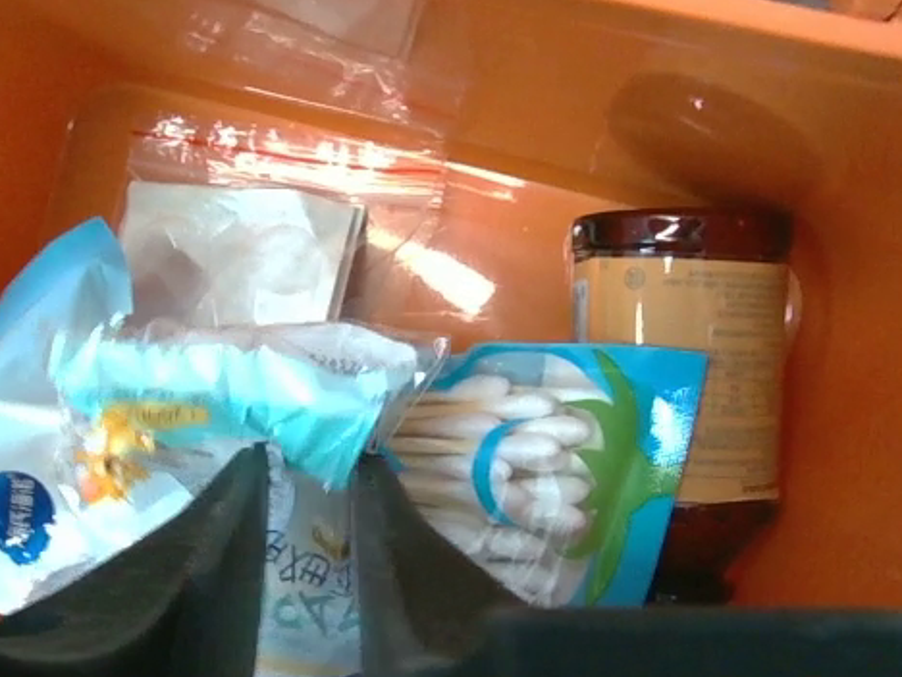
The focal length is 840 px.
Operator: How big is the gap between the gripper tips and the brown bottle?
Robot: about 8.1 centimetres
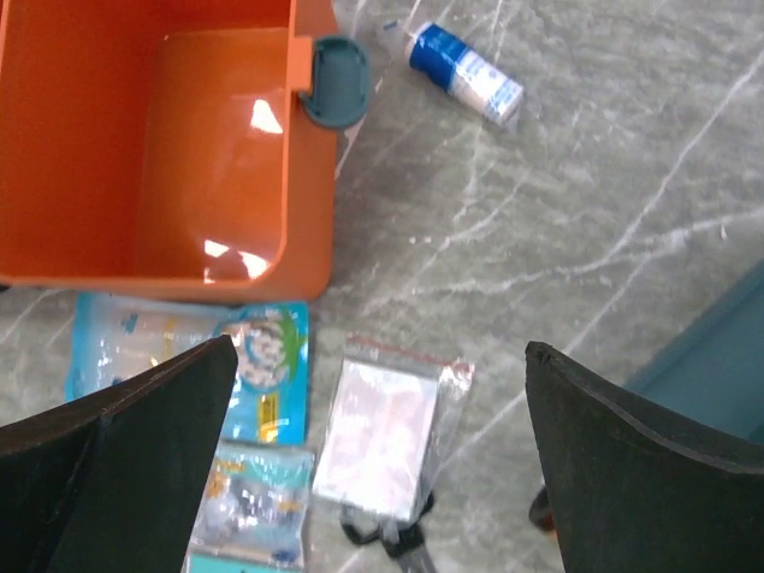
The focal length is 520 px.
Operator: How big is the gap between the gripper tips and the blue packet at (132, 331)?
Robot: about 28.5 centimetres
